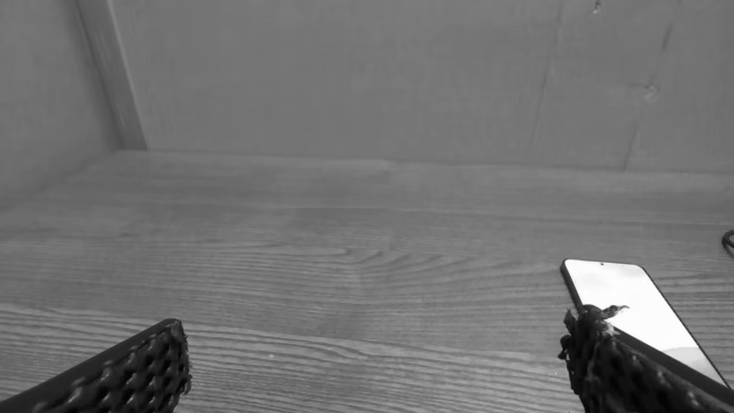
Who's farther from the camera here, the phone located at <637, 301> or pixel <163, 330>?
the phone located at <637, 301>
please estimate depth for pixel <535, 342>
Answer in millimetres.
about 294 mm
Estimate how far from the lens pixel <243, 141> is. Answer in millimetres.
about 645 mm
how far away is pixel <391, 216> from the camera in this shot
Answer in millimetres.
about 464 mm
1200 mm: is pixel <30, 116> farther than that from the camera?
nope
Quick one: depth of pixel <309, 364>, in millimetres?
about 280 mm
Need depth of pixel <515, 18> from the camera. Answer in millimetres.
about 503 mm
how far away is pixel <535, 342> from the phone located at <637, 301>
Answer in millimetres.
about 107 mm
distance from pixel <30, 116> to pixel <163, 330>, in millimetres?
about 661 mm
